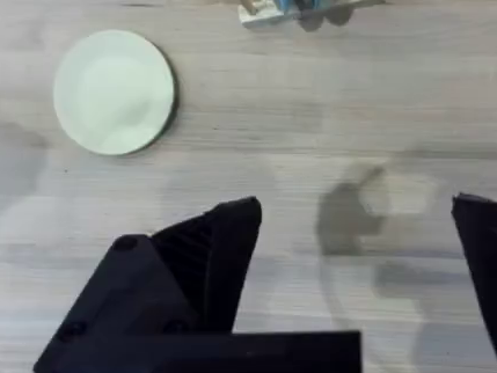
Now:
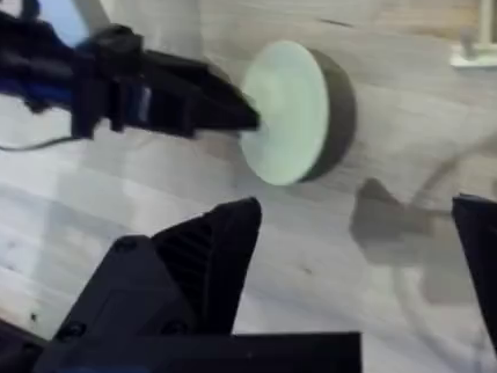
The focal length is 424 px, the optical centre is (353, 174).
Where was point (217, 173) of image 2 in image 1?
[50, 164]
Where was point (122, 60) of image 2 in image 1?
out of view
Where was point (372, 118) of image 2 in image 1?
[187, 82]
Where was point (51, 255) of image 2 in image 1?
out of view
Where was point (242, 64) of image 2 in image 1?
[56, 57]
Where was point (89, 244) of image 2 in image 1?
out of view
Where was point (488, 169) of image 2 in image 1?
[291, 103]
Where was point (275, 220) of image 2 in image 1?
[117, 194]
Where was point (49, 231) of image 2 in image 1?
out of view
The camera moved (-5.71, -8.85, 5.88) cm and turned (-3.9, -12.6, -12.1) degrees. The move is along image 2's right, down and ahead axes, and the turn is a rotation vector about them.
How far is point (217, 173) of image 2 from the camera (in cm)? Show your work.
Match in image 1: (50, 164)
Lens distortion: small
Corrected for the turn = (50, 164) rotated by (3.9, 12.6, 12.1) degrees = (181, 91)
Disparity in y = 91 - 173 = -82 px
Pixels from centre = 91 - 174 = -83 px
Depth = (focal length × move down - pixels from centre × move ahead) / disparity = (424 × (-8.85) - (-83) × 5.88) / (-82) = (-3752.4 - (-488.04)) / (-82) = -3264.36 / (-82) = 39.8 cm
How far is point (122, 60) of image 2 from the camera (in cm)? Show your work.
Match in image 1: out of view, so can't triangulate
Depth by eye ≈ 28.7 cm
